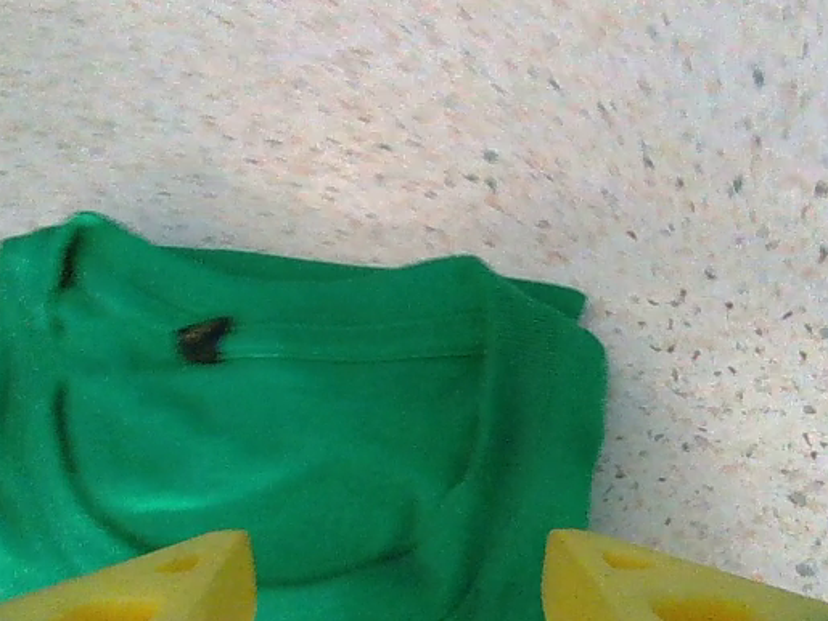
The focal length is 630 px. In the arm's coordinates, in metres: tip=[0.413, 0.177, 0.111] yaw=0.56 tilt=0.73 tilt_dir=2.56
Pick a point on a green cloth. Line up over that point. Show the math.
Green cloth: at (394, 425)
Going straight down, the gripper lands at: (479, 524)
Offset right in the picture: about -0.019 m
Offset up in the picture: about 0.022 m
Picture right, in the arm's axes = (cos(yaw), sin(yaw)) = (cos(0.56), sin(0.56)) = (0.847, 0.531)
Picture up, in the arm's axes = (-sin(yaw), cos(yaw)) = (-0.531, 0.847)
Move = offset right * picture right + offset up * picture up = -0.019 * (0.847, 0.531) + 0.022 * (-0.531, 0.847) = (-0.028, 0.009) m
New position = tip + move = (0.413, 0.177) + (-0.028, 0.009) = (0.385, 0.186) m
Distance to move = sqrt((-0.028)^2 + 0.009^2) = 0.029 m
Lined up already (within 0.02 m)? 0.029 >= 0.02, so no
